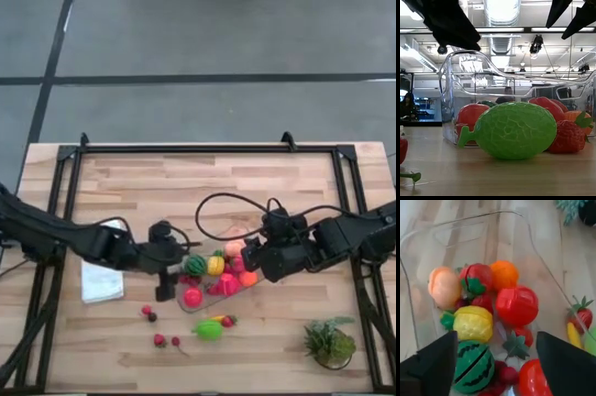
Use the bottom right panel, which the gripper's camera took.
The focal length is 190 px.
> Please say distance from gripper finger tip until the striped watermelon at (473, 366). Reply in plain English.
The striped watermelon at (473, 366) lies roughly 9.6 cm from the fingertips.
